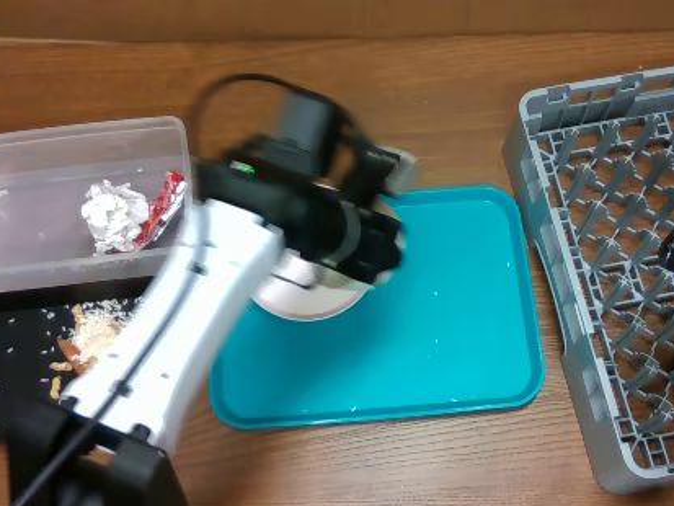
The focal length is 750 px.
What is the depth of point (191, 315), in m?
0.473
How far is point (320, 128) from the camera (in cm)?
60.2
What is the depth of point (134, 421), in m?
0.428
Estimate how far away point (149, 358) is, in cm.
45.2
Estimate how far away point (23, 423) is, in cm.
42.0
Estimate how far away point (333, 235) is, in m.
0.656
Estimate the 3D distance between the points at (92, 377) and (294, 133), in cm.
25.8
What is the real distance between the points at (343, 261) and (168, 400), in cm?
28.1
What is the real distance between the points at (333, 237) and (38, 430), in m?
0.309
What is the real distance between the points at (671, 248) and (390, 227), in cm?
25.2
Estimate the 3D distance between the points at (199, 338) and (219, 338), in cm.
3.6
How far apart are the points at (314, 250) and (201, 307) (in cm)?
19.5
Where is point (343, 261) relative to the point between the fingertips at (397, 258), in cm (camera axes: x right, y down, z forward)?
-5.3, 0.7, -9.0
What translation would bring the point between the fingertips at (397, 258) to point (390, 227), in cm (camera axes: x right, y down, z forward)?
-0.9, -2.3, -10.8
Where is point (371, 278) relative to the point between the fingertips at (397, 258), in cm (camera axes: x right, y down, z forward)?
-2.7, 2.3, -10.6
